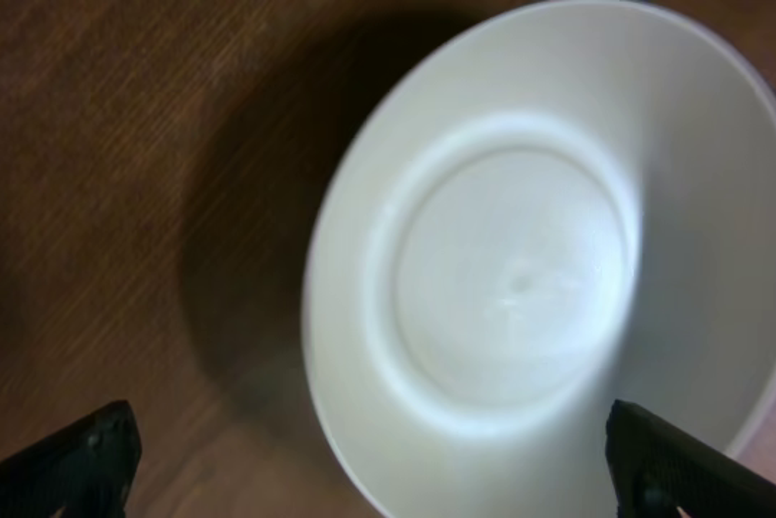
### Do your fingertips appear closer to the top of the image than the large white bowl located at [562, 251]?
no

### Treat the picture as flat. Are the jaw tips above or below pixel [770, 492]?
above

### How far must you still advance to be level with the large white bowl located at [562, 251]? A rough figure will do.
12cm

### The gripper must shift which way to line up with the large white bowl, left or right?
right

